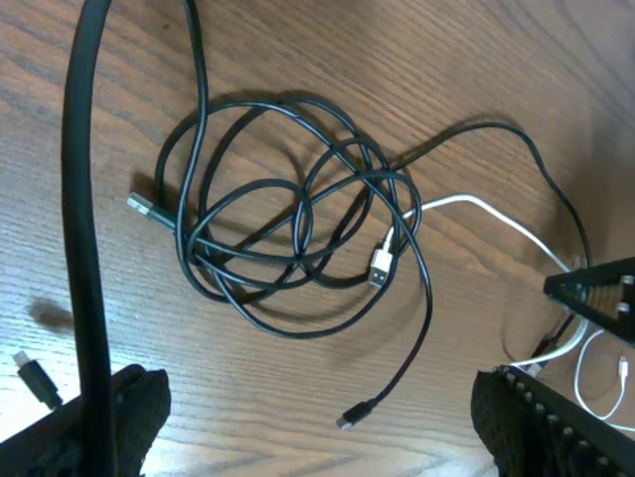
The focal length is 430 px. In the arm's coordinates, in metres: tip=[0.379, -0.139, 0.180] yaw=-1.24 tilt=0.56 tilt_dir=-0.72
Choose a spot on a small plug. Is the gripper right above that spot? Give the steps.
Small plug: at (380, 264)
Going straight down, the gripper lands at: (174, 244)
Offset right in the image ≈ 0.148 m
Offset up in the image ≈ -0.029 m
Image right, in the arm's axes = (cos(yaw), sin(yaw)) = (cos(-1.24), sin(-1.24)) = (0.325, -0.946)
Image up, in the arm's axes = (-sin(yaw), cos(yaw)) = (0.946, 0.325)
Move = offset right × image right + offset up × image up = 0.148 × (0.325, -0.946) + (-0.029) × (0.946, 0.325) = (0.021, -0.149) m
Target = tip + move = (0.379, -0.139) + (0.021, -0.149) = (0.400, -0.288) m
Length of the move = √(0.021² + (-0.149)²) = 0.150 m
Lined up (within 0.02 m)? 0.150 ≥ 0.02, so no
